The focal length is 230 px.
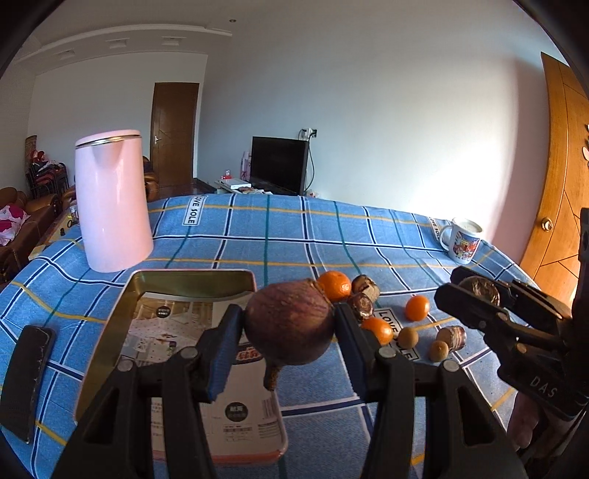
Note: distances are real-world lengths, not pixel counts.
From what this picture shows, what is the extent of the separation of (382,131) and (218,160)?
2.662 m

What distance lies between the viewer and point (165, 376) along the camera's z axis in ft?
0.201

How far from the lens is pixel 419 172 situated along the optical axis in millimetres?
1129

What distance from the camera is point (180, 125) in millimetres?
3437

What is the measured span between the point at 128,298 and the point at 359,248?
0.414 meters

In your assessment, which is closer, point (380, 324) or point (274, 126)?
point (380, 324)

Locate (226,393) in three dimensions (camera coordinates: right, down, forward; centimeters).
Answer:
(-5.4, 12.3, 16.3)

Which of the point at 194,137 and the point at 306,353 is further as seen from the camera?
the point at 194,137

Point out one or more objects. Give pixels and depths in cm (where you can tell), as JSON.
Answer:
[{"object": "black phone", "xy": [25, 376]}, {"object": "printed mug", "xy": [461, 239], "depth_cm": 43.4}, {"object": "open pink tin", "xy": [147, 290], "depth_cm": 24.4}, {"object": "paper sheet", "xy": [177, 324], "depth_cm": 22.3}, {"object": "round purple-brown fruit", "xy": [288, 325], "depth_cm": 10.3}, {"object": "pink kettle", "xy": [112, 200], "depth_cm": 24.9}]

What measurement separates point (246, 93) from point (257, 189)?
1.420 m

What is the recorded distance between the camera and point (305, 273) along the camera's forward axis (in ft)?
1.142

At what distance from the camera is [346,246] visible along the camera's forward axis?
44.6 centimetres

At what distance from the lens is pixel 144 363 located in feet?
0.548

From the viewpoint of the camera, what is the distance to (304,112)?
168.4 centimetres

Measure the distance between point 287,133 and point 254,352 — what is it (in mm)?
2087

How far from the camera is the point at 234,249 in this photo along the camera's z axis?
0.390 m

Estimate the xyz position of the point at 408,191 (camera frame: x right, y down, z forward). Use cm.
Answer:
(74.3, -37.5, 121.8)

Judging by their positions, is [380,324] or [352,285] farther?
[352,285]
